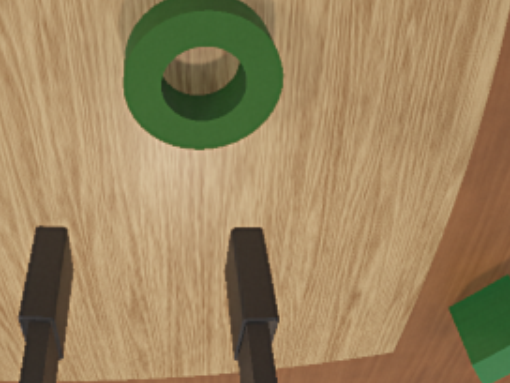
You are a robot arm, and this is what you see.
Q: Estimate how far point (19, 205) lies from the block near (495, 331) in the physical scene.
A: About 0.299m
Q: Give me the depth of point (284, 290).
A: About 0.324m
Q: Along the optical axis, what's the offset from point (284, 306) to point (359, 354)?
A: About 0.055m
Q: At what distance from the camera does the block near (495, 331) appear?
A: About 0.340m
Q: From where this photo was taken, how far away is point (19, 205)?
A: About 0.250m
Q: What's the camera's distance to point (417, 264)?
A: About 0.329m
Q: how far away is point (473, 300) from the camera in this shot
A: About 0.363m
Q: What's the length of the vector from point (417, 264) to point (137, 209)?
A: About 0.172m
